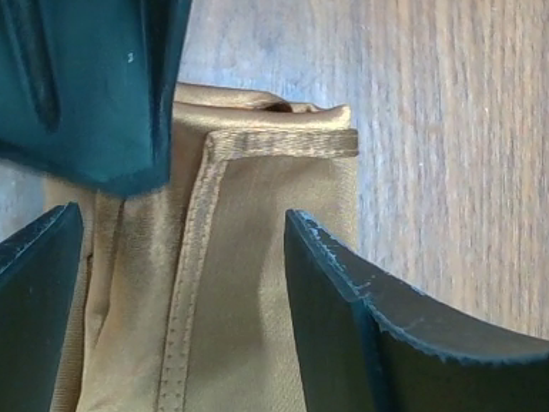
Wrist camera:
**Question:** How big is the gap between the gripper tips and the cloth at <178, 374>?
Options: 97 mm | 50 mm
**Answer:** 50 mm

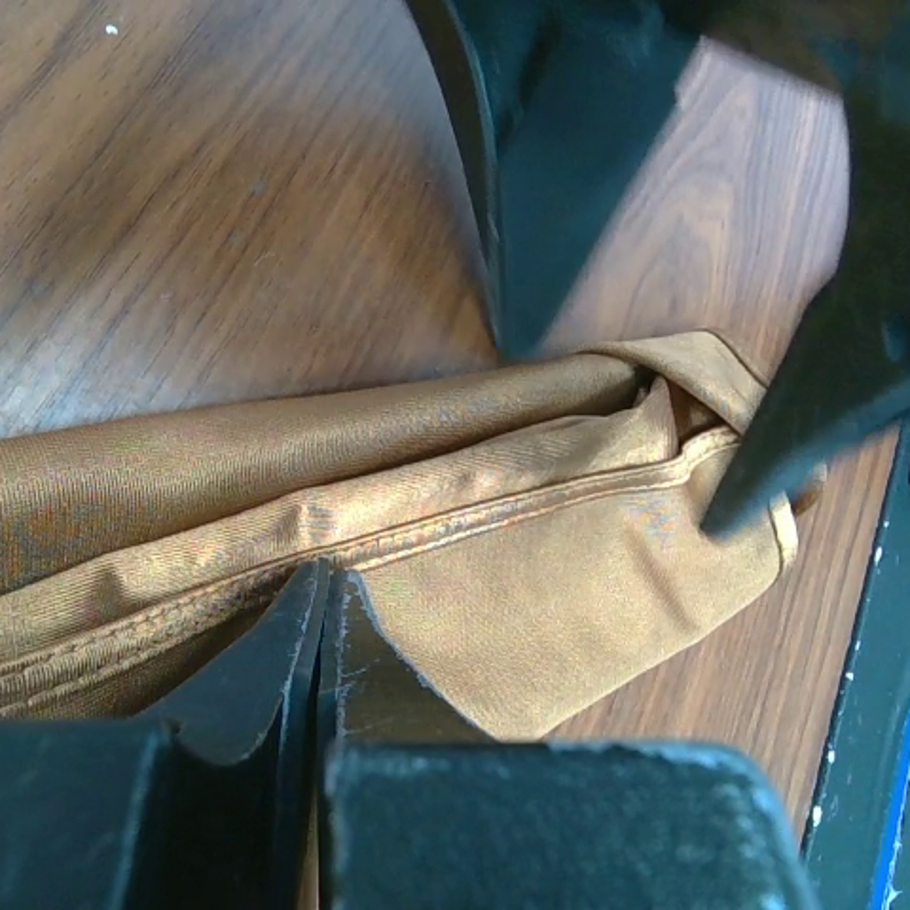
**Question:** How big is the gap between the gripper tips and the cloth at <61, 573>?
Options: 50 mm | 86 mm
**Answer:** 50 mm

